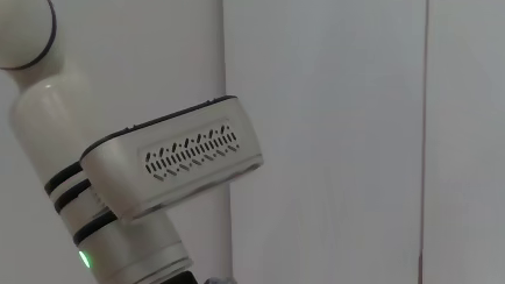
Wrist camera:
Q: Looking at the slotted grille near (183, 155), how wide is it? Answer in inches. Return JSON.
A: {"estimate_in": 0.8}
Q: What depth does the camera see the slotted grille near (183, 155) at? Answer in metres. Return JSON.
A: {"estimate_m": 0.416}
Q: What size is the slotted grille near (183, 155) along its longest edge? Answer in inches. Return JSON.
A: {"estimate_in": 2.4}
